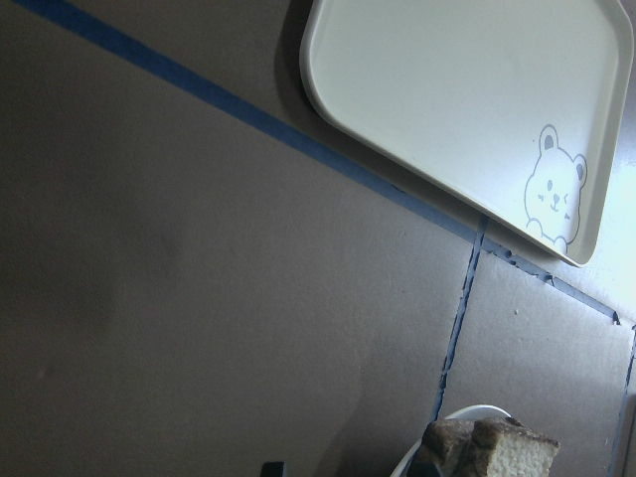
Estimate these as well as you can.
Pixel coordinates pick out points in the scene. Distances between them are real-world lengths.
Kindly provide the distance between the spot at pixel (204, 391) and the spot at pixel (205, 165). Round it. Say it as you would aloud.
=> ten centimetres
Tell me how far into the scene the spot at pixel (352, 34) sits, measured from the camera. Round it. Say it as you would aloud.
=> twenty-five centimetres
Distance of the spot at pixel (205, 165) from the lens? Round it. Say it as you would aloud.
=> twenty centimetres
